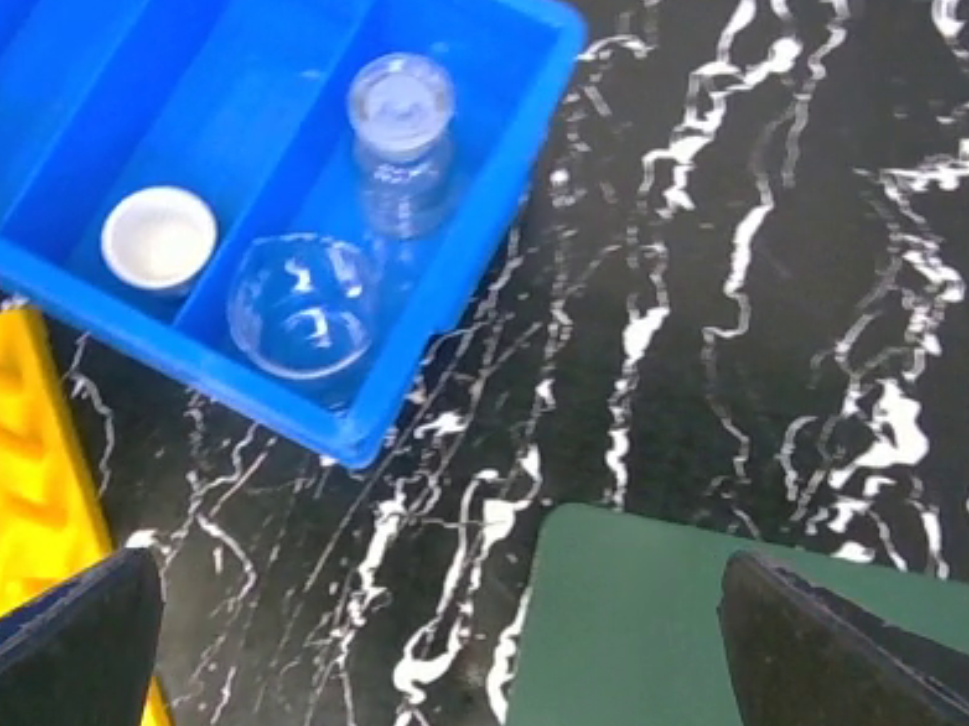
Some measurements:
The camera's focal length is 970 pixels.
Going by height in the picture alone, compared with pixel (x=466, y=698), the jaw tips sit higher.
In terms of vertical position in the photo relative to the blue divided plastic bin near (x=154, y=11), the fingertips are further down.
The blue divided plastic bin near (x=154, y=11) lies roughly 362 millimetres from the fingertips.
